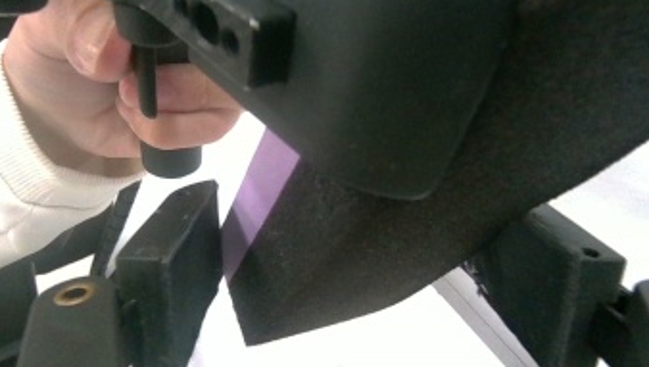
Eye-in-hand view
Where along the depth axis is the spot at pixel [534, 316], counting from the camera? 9.8cm
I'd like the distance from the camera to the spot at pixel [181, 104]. 12.5cm
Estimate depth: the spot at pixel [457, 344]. 19.4cm
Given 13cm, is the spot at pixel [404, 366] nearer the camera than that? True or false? false
